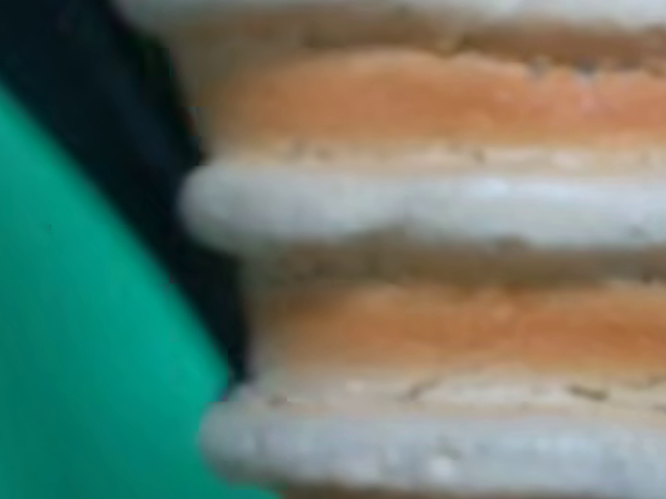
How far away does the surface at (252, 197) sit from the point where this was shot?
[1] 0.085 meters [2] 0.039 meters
[1] 0.085 meters
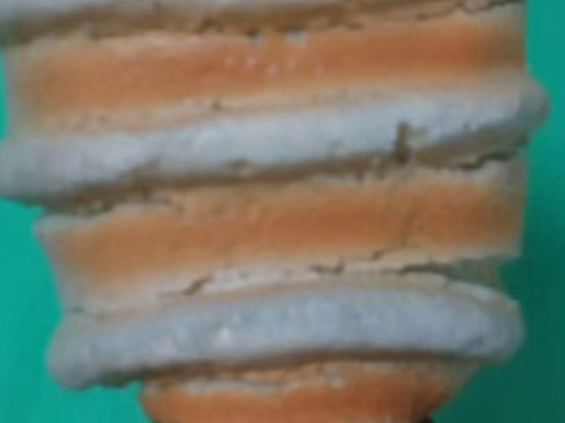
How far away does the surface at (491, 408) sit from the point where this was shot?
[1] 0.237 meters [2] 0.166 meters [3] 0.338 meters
[1] 0.237 meters
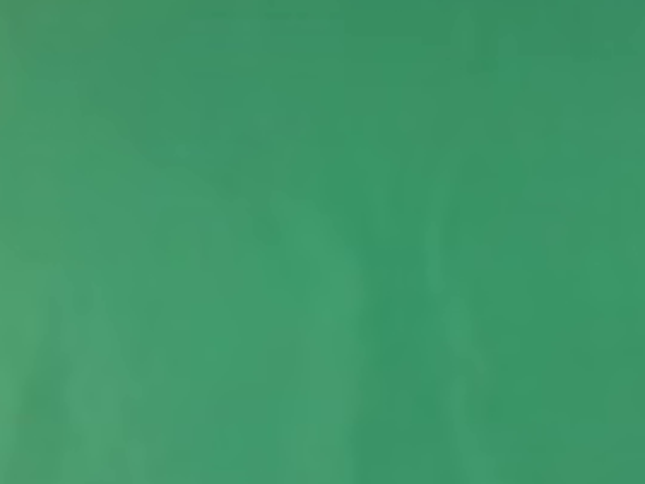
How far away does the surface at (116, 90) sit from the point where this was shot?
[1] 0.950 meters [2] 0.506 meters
[2] 0.506 meters
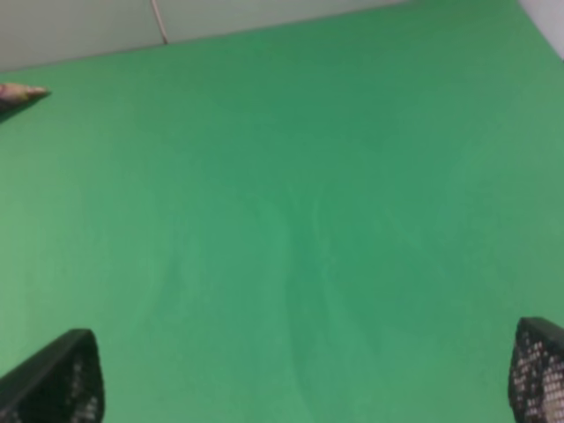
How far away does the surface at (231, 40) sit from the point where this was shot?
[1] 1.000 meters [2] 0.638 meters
[2] 0.638 meters
